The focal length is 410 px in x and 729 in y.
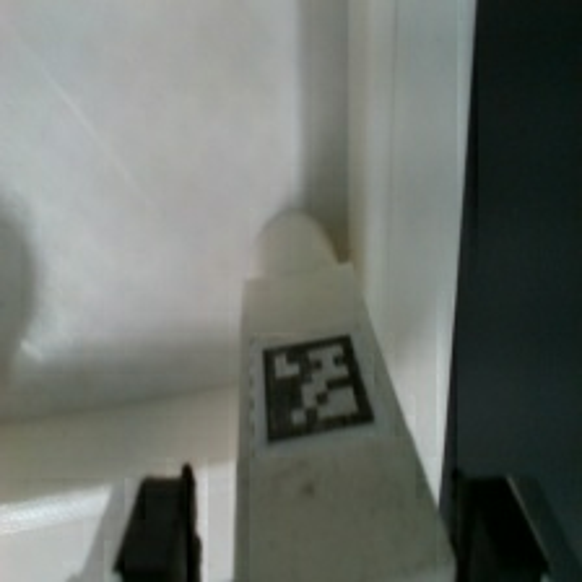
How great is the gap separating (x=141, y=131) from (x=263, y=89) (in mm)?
37

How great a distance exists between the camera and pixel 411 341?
12.2 cm

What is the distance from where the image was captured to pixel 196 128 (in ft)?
0.410

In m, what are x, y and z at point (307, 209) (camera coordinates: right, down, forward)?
(0.004, -0.014, 0.134)

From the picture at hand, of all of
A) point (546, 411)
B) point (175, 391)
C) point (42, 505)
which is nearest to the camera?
point (42, 505)

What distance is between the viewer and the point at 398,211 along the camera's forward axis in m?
0.112

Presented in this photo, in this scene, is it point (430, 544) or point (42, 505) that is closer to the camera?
point (430, 544)

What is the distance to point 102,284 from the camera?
132mm

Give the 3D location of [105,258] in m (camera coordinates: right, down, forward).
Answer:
(-0.060, -0.005, 0.130)

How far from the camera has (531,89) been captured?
13.7 cm

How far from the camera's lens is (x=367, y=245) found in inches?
4.47

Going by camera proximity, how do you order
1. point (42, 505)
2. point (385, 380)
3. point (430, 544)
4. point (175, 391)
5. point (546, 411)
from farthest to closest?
point (546, 411), point (175, 391), point (42, 505), point (385, 380), point (430, 544)

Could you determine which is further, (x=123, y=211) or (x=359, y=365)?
(x=123, y=211)

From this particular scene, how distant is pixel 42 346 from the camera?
0.441ft

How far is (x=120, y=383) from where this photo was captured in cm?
14.0

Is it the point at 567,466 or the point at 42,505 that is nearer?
the point at 42,505

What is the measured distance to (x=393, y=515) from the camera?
6.5 cm

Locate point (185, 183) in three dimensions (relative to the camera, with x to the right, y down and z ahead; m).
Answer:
(-0.034, -0.018, 0.128)

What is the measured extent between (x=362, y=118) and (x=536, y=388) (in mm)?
107

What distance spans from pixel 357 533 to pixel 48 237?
111 mm

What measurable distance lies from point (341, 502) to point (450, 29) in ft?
0.241

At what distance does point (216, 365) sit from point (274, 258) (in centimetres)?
3.3

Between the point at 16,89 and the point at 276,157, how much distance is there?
7.5 centimetres
